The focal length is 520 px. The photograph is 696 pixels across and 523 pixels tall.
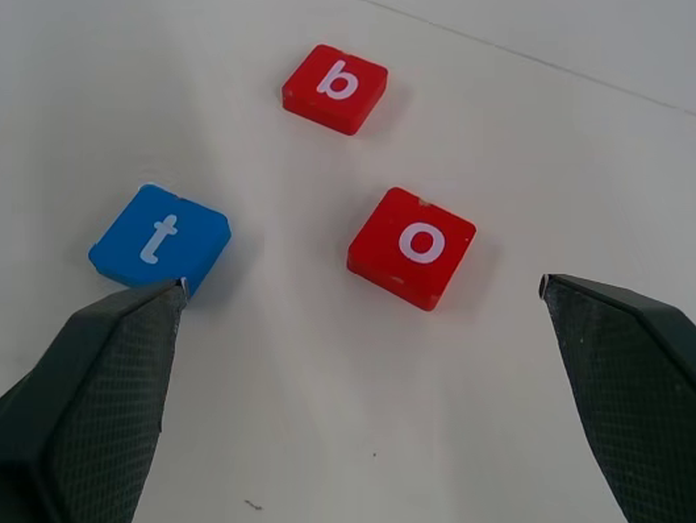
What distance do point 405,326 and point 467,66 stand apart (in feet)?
0.391

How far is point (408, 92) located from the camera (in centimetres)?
20.7

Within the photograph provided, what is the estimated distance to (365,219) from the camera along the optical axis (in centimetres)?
18.0

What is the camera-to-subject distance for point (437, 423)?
0.485ft

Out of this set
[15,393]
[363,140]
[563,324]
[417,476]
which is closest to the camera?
[15,393]

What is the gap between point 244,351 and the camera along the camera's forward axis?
0.515 ft

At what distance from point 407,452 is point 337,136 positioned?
0.378ft

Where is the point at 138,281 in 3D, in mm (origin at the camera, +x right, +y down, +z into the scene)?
(-62, 6, 153)

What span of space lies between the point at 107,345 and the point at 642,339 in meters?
0.074

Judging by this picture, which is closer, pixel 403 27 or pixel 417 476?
pixel 417 476

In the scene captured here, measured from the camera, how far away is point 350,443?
0.146 meters

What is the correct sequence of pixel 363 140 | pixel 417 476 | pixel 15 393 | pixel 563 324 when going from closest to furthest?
1. pixel 15 393
2. pixel 563 324
3. pixel 417 476
4. pixel 363 140

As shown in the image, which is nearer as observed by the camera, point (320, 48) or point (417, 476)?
point (417, 476)

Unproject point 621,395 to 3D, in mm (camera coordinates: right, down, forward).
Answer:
(41, 20, 77)

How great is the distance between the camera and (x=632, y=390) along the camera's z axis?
7.5 centimetres

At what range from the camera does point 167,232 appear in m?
0.161

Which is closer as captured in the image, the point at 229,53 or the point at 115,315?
the point at 115,315

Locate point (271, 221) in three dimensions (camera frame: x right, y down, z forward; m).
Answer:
(-0.026, -0.014, 0.179)

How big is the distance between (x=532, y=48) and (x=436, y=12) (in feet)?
0.150

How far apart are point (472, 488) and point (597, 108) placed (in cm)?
15.4

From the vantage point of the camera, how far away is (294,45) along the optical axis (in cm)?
22.0

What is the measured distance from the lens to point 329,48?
20.7 centimetres

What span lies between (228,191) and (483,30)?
0.442ft
